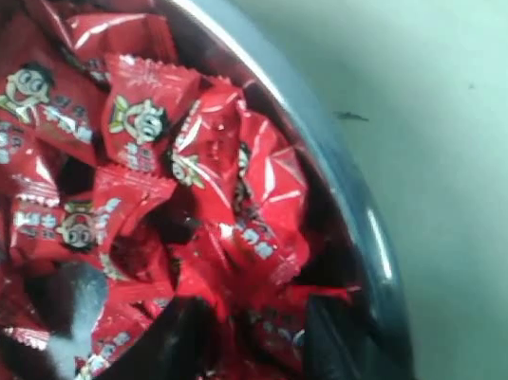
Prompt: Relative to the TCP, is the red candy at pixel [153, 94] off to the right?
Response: No

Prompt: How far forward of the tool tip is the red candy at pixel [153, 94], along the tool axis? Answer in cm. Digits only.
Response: 2.8

